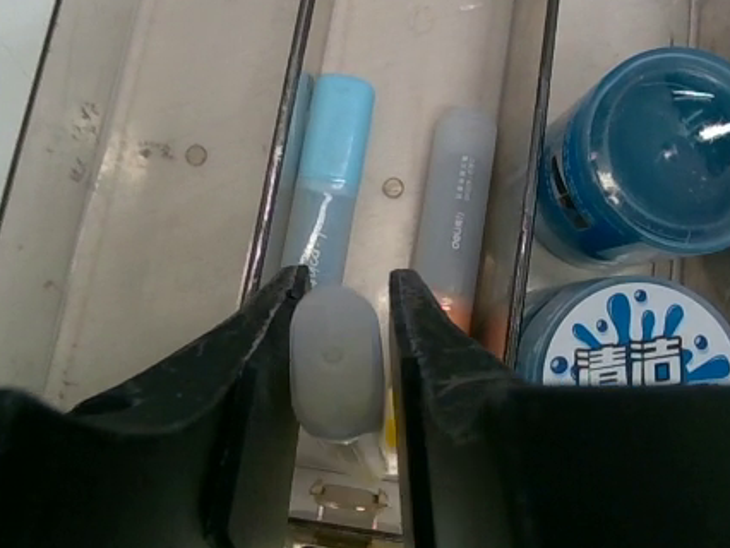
How far do the arm's fingertips sit from the deep blue tub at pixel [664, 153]? Reply in plain English.
Distance from the fingertips to the deep blue tub: 110 mm.
What lateral offset separates the frosted grey pen at pixel [454, 192] from the gripper's fingertips? Answer in a sentence.
Centering the tool tip on the frosted grey pen at pixel [454, 192] calls for a sideways translation of 36 mm right.
What lateral offset separates the blue-and-white splash-patterned lid from the gripper's fingertips? Answer in a sentence.
The side-to-side move that centers the gripper on the blue-and-white splash-patterned lid is 79 mm right.
Measure the sideways offset of the pale blue pen at pixel [335, 158] from the jaws. Answer in a sentence.
Laterally, the pale blue pen at pixel [335, 158] lies away from the gripper tips by 9 mm left.
How much further along its pointing direction must the tool tip go to reach the level of the pale blue pen at pixel [335, 158]? Answer in a sentence.
Counting only the direction the gripper points, the pale blue pen at pixel [335, 158] is ahead of the jaw tips by 88 mm.
